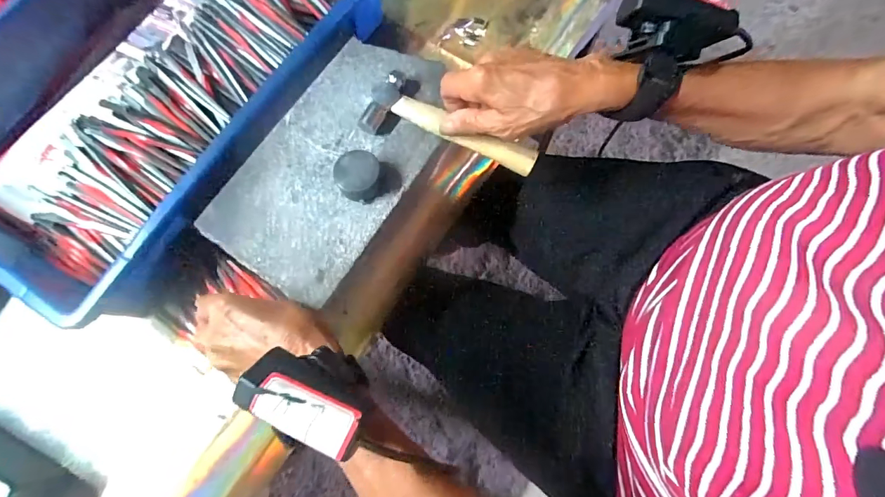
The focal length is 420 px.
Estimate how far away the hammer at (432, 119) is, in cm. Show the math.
Opposite edges: (369, 103), (538, 153)
True size across the line of sight ≈ 15.1 cm
Size in pixels = √((538 - 369)² + (153 - 103)²) = 176 px
Distance from the camera = focal length × true size / size in pixels = 420 × 15.1 / 176 = 36.0 cm
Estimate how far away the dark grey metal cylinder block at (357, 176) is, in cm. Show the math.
Opposite edges: (357, 149), (357, 202)
True size across the line of sight ≈ 4.3 cm
Size in pixels = 202 - 149 = 53 px
Distance from the camera = focal length × true size / size in pixels = 420 × 4.3 / 53 = 34.1 cm
